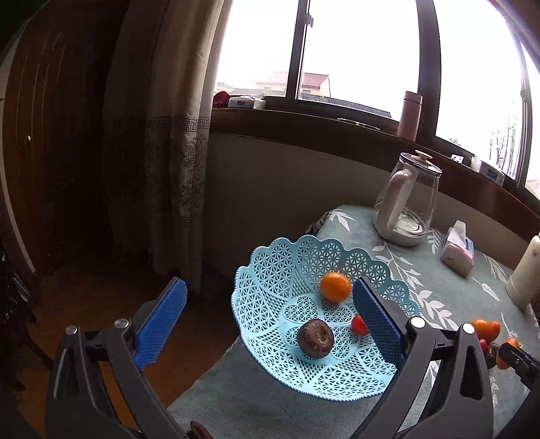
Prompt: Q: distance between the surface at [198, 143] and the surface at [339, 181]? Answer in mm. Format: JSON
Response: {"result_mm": 538}

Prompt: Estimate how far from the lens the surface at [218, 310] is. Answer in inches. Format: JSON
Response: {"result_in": 39.1}

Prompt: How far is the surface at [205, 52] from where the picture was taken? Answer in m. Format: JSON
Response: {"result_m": 0.551}

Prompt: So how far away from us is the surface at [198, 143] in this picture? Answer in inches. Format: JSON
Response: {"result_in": 28.9}

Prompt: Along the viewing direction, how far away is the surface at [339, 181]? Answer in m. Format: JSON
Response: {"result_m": 0.641}

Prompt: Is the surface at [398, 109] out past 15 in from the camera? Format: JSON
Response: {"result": true}

